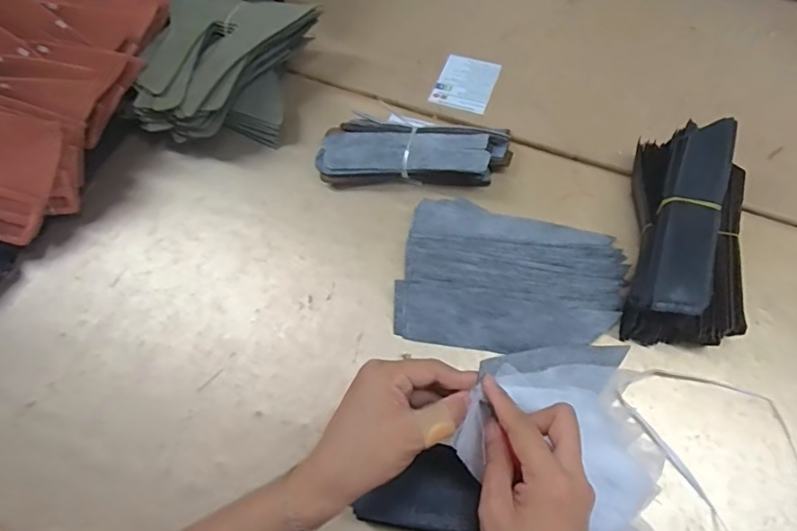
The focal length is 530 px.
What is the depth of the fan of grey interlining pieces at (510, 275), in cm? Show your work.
Endpoints: (403, 265), (622, 300)
Actual size ~ 21.9 cm
Size in pixels = sqrt((622 - 403)**2 + (300 - 265)**2) = 222 px
Distance = focal length * actual size / size in pixels = 530 * 21.9 / 222 = 52.3 cm
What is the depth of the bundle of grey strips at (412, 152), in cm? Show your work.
Endpoints: (318, 151), (512, 153)
Actual size ~ 21.7 cm
Size in pixels = sqrt((512 - 318)**2 + (153 - 151)**2) = 194 px
Distance = focal length * actual size / size in pixels = 530 * 21.7 / 194 = 59.3 cm
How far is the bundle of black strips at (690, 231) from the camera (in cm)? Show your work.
Endpoints: (688, 121), (688, 344)
Actual size ~ 21.5 cm
Size in pixels = 344 - 121 = 223 px
Distance = focal length * actual size / size in pixels = 530 * 21.5 / 223 = 51.1 cm
